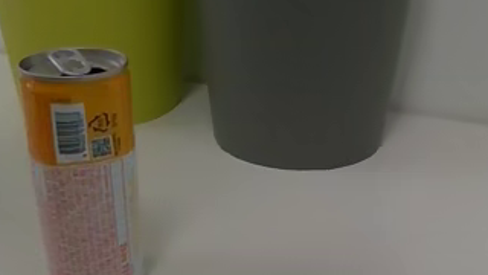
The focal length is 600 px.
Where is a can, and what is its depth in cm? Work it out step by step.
Pixel: (78, 119)
Edges: (33, 182), (136, 169)
Size in pixels = √((136 − 33)² + (182 − 169)²) = 104 px
True size ≈ 5.1 cm
Depth = focal length × true size / size in pixels = 600 × 5.1 / 104 = 29.4 cm
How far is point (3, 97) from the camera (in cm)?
62.4
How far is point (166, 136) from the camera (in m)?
0.55
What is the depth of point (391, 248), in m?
0.40
